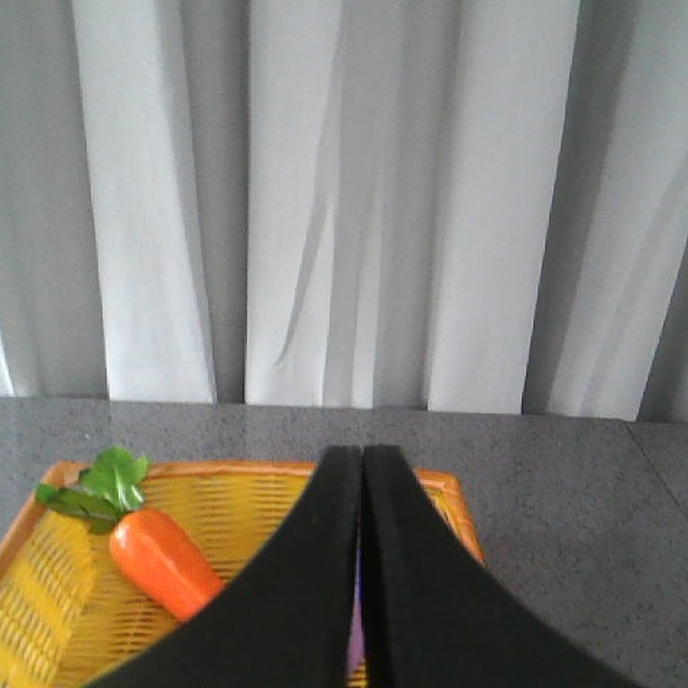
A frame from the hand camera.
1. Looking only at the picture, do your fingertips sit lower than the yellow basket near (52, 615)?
Nope.
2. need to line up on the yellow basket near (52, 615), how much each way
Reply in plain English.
Needs 19.1 cm to the left and 24.5 cm down to point at the yellow basket near (52, 615).
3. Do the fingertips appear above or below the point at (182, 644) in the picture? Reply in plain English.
In the picture, the fingertips are above the point at (182, 644).
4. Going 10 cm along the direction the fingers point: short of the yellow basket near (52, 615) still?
Yep.
